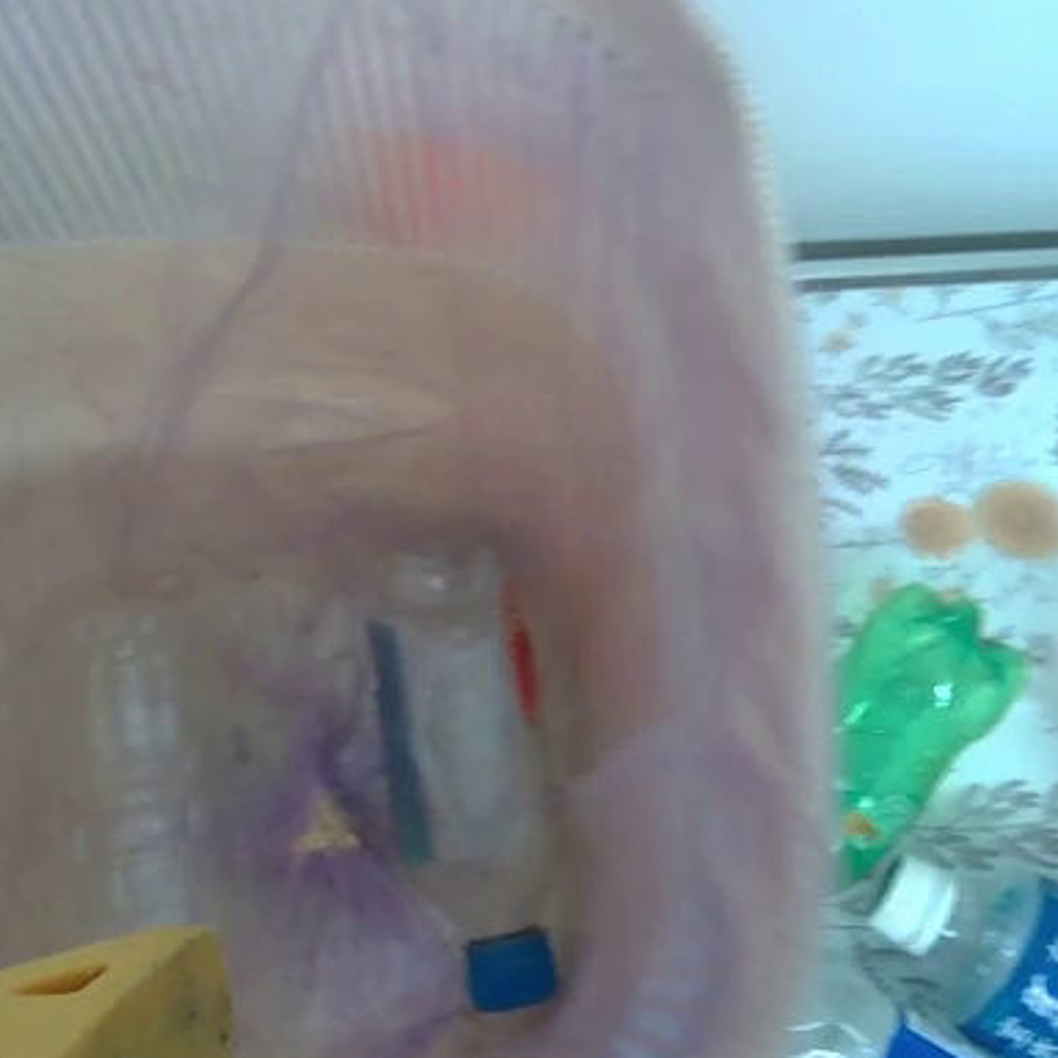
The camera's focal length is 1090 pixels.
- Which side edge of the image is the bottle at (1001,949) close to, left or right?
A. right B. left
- A
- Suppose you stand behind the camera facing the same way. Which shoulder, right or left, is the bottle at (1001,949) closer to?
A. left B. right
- B
